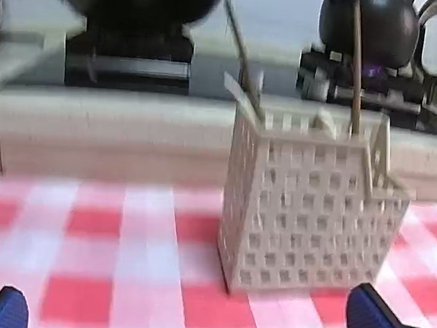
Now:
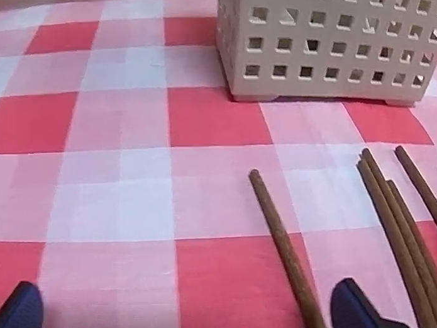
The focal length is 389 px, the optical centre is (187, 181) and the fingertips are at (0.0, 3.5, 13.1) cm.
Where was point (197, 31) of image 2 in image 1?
[202, 228]
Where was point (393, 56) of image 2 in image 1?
[349, 261]
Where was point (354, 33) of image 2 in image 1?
[321, 248]
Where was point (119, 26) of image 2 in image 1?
[139, 216]
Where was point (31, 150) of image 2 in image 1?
[82, 325]
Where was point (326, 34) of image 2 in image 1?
[300, 250]
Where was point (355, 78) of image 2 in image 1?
[320, 278]
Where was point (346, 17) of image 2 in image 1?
[315, 237]
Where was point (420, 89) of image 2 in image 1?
[370, 278]
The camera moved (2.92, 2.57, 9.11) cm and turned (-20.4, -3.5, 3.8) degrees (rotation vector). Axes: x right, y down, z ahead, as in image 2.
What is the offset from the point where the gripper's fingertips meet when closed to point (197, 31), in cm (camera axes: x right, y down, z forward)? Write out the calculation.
In image 1: (202, 228)
Lens distortion: too large to triangulate
Depth ≈ 30.0 cm
Right of the camera ≈ 0.8 cm
Down from the camera ≈ -12.2 cm
From the fingertips = (right, down, depth) - fingertips = (0.8, -12.2, 30.0) - (0.0, 3.5, 13.1) = (0.8, -15.7, 16.9) cm
Between the fingers? no
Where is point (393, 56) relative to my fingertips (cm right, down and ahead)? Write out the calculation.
In image 1: (349, 261)
Lens distortion: too large to triangulate
Depth ≈ 20.8 cm
Right of the camera ≈ 12.8 cm
Down from the camera ≈ -7.7 cm
From the fingertips = (right, down, depth) - fingertips = (12.8, -7.7, 20.8) - (0.0, 3.5, 13.1) = (12.8, -11.2, 7.7) cm
Between the fingers? no
